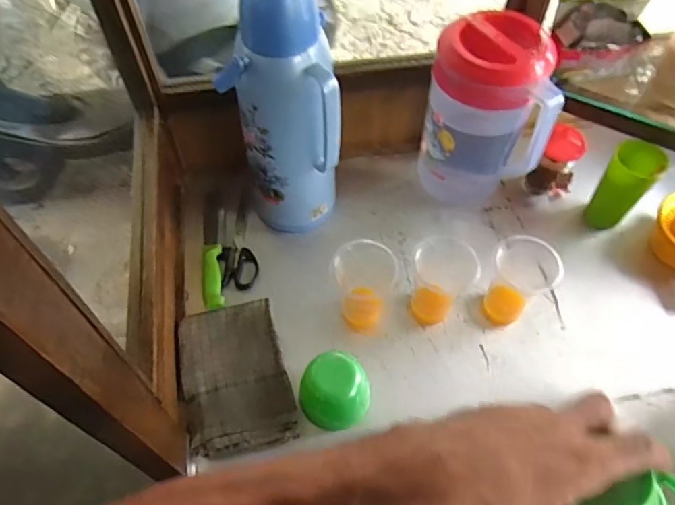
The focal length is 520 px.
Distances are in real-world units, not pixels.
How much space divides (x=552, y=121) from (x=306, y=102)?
0.328m

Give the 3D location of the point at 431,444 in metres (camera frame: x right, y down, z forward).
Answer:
(0.052, 0.108, 0.285)

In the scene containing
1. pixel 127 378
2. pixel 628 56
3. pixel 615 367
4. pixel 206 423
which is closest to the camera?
pixel 127 378

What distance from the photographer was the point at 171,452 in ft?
1.892

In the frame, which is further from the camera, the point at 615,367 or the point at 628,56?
the point at 628,56

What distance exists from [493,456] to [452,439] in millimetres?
24

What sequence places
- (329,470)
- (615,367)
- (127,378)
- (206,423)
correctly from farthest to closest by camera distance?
(615,367)
(206,423)
(127,378)
(329,470)

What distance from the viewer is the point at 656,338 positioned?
2.487 feet

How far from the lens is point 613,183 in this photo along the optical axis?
0.817 m

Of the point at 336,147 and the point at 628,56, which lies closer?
the point at 336,147

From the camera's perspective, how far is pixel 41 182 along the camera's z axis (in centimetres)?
210.5

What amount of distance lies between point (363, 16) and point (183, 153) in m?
1.945

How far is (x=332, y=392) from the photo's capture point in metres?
0.642

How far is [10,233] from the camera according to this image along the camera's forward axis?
29.7 centimetres

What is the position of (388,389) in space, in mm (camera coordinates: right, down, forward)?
(70, 192, 714)

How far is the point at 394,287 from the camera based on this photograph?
31.46 inches

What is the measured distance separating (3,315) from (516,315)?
2.187 feet

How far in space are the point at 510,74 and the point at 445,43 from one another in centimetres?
10.1

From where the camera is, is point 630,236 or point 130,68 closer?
point 130,68

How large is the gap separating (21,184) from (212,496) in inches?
85.36

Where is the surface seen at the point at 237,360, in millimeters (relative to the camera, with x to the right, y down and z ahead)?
(-141, 154, 722)

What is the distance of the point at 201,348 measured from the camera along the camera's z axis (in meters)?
0.728

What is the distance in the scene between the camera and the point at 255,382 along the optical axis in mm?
705
